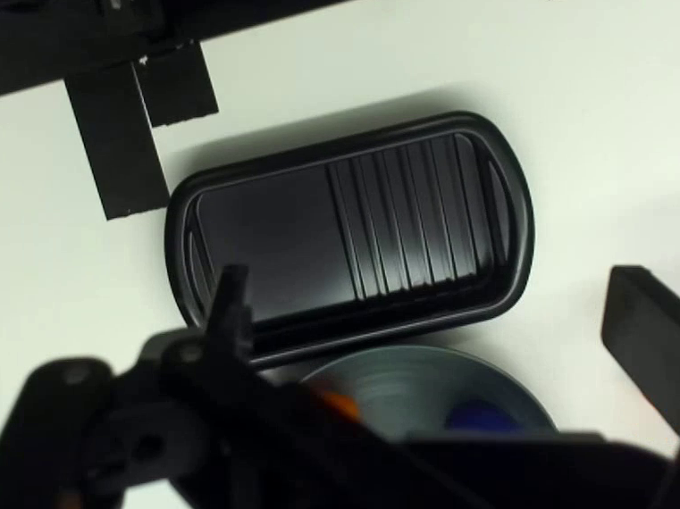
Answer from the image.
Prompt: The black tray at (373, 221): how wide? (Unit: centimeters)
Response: I'd say 14.7 centimeters.

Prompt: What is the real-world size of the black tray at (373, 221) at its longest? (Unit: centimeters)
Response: Estimated 25.5 centimeters.

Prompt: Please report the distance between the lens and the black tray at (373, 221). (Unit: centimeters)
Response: 47.5 centimeters from the camera.

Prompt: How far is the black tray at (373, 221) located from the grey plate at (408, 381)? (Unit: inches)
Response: They're about 5.2 inches apart.

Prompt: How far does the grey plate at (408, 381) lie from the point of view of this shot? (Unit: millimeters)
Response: Somewhere near 504 millimeters.

